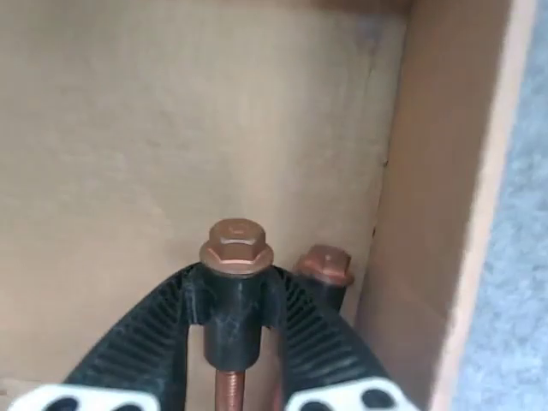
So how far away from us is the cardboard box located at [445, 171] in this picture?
Its depth is about 9.4 cm.
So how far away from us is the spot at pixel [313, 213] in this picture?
Its depth is about 15.2 cm.
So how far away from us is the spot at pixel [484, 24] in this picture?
Its depth is about 8.4 cm.
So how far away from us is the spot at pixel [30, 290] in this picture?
Its depth is about 16.4 cm.
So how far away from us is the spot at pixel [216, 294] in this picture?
Its depth is about 11.0 cm.
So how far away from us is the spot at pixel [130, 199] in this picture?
Its depth is about 15.8 cm.
